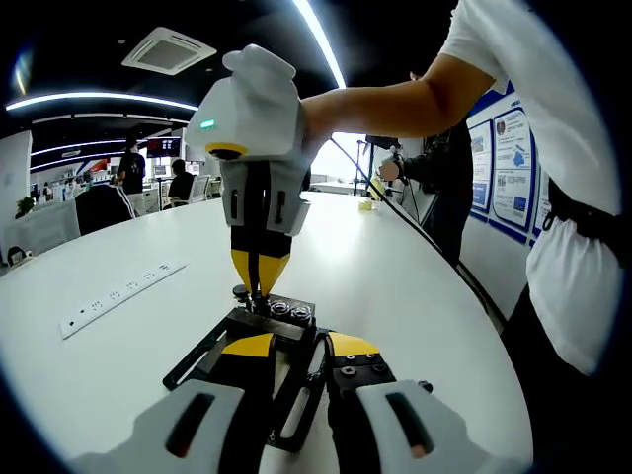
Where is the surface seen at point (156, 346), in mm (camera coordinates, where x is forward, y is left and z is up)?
(169, 173, -122)

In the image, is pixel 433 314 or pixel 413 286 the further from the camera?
pixel 413 286

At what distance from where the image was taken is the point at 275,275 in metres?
0.183

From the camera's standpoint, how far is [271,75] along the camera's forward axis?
0.293ft

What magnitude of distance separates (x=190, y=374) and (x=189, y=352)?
5.4 cm

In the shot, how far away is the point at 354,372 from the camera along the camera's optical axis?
0.067 metres

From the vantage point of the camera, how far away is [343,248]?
51.8 centimetres

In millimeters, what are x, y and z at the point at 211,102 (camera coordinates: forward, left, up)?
(97, 58, 85)

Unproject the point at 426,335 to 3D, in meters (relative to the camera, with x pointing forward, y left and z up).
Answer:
(0.220, -0.157, -0.126)

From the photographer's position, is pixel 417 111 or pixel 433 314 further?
pixel 433 314

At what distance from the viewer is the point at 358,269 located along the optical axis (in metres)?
0.408

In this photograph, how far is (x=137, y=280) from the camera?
0.919 ft

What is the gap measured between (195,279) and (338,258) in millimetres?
298

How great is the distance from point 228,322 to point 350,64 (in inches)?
152.59

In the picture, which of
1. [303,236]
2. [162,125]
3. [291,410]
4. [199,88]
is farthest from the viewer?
[162,125]

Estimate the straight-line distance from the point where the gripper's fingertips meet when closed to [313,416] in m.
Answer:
0.088

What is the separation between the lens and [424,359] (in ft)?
0.592

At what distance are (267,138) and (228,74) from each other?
438.7 centimetres

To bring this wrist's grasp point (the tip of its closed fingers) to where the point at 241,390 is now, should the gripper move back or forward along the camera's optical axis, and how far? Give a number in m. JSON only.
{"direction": "back", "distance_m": 0.064}

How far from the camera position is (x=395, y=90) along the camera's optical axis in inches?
6.91

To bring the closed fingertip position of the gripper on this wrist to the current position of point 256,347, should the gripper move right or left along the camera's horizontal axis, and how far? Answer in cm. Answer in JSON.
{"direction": "left", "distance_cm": 2.8}

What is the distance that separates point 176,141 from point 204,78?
62.04 inches

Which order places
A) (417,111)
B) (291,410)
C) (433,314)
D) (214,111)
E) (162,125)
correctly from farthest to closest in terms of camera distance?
1. (162,125)
2. (433,314)
3. (417,111)
4. (291,410)
5. (214,111)

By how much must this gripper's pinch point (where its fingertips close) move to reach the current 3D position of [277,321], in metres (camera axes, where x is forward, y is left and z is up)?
(0.074, 0.032, -0.020)

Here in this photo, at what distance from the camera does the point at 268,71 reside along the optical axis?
0.087m

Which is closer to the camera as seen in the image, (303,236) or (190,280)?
(190,280)

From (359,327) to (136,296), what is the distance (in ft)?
1.123
